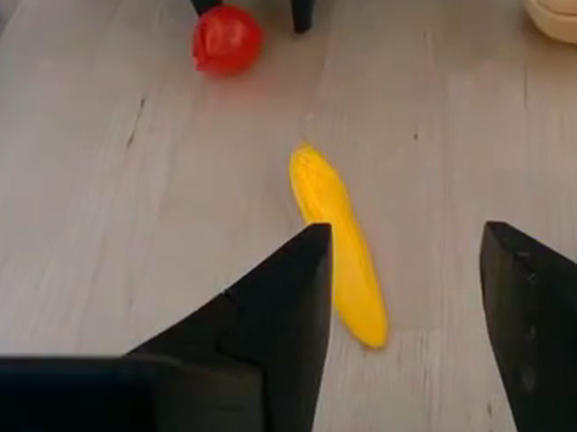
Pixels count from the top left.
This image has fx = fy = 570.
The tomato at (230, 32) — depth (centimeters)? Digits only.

20.1

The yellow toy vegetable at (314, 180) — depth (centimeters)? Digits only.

17.6

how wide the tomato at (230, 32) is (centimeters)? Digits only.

2.4

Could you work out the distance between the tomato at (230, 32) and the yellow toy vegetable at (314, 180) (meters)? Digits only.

0.065

